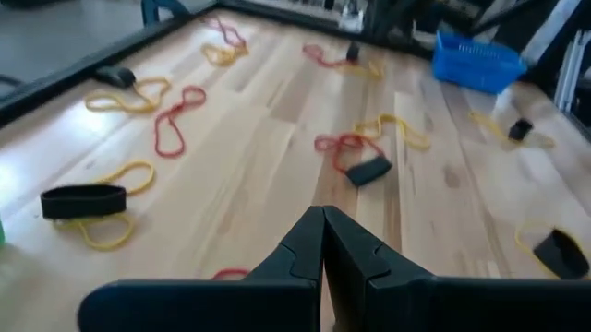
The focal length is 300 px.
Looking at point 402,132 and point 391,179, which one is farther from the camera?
point 402,132

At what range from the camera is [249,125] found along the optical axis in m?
0.366

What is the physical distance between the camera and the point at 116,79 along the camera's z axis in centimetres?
37.3

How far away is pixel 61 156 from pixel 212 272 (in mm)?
194

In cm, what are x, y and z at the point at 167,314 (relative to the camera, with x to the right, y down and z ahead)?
(-1.6, 1.8, 3.6)

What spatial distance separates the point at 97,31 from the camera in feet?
8.226

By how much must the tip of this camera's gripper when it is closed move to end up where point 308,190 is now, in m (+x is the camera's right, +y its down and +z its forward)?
(0.001, 0.003, 0.191)

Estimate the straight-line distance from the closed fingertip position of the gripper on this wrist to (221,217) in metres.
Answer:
0.171

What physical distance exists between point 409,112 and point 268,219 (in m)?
0.303

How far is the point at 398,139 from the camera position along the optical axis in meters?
0.397

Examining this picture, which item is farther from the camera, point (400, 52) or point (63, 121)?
point (400, 52)

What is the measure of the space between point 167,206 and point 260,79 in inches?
10.52

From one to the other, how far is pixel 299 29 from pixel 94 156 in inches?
20.55

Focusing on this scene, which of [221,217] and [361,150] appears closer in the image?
[221,217]

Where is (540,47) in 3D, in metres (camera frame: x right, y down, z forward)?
(0.506, -0.253, 0.616)

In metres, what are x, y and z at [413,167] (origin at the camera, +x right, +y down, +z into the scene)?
(0.138, -0.002, 0.357)

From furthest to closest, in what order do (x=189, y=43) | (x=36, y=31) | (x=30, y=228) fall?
(x=36, y=31) → (x=189, y=43) → (x=30, y=228)

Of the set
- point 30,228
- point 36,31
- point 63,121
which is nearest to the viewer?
point 30,228

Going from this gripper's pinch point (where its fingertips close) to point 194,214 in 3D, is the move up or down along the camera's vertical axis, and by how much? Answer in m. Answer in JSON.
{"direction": "down", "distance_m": 0.020}

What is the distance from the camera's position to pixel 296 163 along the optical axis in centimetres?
32.8

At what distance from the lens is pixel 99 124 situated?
12.82 inches

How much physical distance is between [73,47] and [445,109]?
9.008ft

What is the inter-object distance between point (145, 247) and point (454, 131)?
42.2 centimetres

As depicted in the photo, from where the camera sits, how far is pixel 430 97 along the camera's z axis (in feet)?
1.668

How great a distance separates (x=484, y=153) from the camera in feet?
1.326

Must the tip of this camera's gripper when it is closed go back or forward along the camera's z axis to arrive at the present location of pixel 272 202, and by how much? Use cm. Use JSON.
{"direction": "forward", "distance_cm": 17.3}

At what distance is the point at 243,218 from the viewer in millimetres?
264
